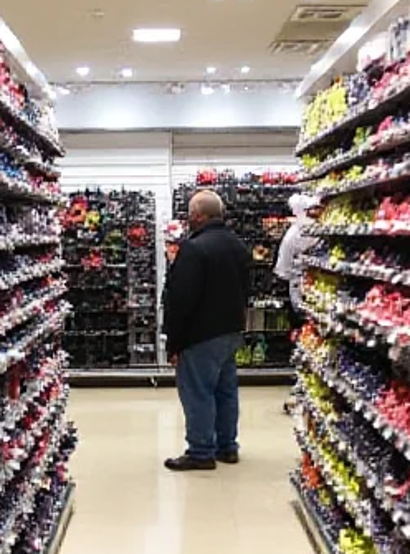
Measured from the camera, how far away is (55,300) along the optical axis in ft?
22.1

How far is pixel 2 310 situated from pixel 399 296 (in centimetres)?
190

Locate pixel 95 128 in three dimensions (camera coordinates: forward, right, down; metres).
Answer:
(12.36, -1.44, -1.93)

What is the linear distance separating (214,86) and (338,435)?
26.0 feet

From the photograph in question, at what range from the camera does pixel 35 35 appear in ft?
30.4

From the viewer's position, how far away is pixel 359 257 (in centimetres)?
510

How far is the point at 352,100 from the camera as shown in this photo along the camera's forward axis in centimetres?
504

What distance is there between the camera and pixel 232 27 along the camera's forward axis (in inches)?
359

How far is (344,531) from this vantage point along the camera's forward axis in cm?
482

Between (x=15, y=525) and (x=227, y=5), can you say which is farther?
(x=227, y=5)

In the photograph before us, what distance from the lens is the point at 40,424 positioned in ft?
17.3

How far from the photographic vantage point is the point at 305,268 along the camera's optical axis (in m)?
7.30

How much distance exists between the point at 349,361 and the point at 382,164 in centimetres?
116

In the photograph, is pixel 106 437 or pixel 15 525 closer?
pixel 15 525

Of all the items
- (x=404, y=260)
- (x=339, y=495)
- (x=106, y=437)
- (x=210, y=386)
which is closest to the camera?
(x=404, y=260)

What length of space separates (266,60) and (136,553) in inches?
266

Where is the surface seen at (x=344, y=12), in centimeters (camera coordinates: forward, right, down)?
(860, 124, -234)

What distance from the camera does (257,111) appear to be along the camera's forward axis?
12.6 meters

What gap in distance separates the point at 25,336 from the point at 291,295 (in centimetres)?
520

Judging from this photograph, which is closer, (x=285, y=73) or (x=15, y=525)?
(x=15, y=525)

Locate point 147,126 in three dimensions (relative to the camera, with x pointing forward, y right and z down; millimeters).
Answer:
(12448, -754, -1959)

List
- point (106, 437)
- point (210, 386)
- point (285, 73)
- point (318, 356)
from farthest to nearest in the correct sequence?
point (285, 73) → point (106, 437) → point (210, 386) → point (318, 356)

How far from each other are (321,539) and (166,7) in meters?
4.97
